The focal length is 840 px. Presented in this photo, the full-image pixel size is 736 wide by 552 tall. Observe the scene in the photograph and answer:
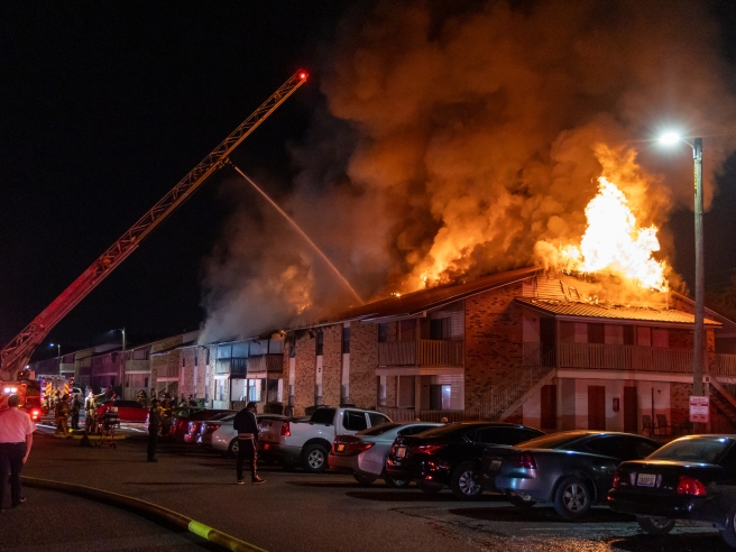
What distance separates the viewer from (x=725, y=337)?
33.8m

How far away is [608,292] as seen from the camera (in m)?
31.9

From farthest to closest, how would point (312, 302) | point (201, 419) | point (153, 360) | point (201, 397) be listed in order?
point (153, 360) > point (201, 397) > point (312, 302) > point (201, 419)

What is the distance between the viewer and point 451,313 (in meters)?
30.6

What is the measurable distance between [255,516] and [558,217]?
2420cm

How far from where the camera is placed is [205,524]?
1002 centimetres

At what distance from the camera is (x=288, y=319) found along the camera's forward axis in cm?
4240

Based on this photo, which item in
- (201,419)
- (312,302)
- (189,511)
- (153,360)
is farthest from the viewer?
(153,360)

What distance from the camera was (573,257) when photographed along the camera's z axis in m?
31.9

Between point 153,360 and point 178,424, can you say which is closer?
point 178,424

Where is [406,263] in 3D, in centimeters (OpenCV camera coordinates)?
(182, -61, 3975)

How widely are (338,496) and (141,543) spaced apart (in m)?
5.15

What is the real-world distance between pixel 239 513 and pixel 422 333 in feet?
68.1

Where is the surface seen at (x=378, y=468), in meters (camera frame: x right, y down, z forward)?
(0.19, 3.48, 15.29)

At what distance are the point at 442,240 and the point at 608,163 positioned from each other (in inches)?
327

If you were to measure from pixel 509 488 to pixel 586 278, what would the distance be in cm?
2124

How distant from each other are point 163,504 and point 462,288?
2042cm

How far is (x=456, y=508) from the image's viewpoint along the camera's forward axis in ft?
40.4

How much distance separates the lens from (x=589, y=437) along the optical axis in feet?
40.8

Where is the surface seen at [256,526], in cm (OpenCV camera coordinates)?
(-133, 299, 1006)

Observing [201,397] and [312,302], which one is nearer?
[312,302]

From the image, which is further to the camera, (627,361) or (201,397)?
(201,397)

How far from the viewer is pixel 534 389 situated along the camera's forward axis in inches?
1101
